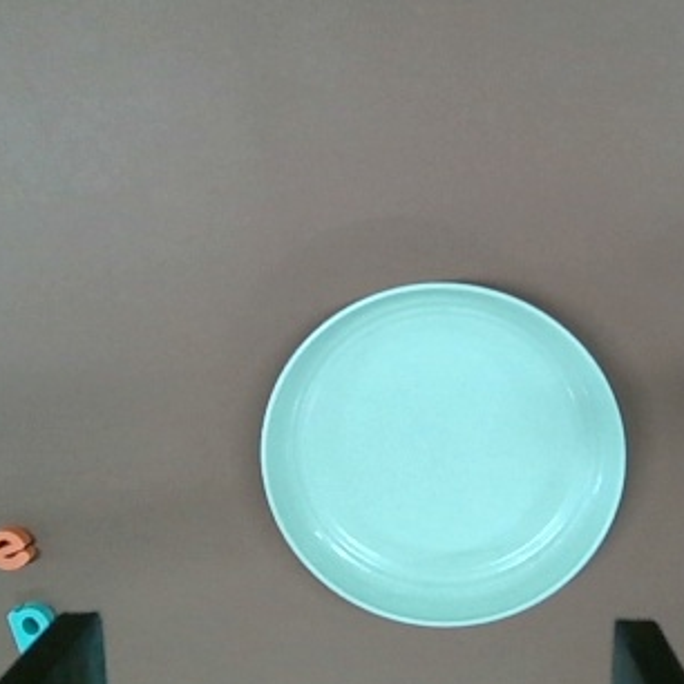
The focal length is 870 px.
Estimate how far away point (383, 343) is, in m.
0.477
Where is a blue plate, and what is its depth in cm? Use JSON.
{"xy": [445, 443], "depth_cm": 48.9}
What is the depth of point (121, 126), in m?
0.462
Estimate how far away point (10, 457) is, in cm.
50.7
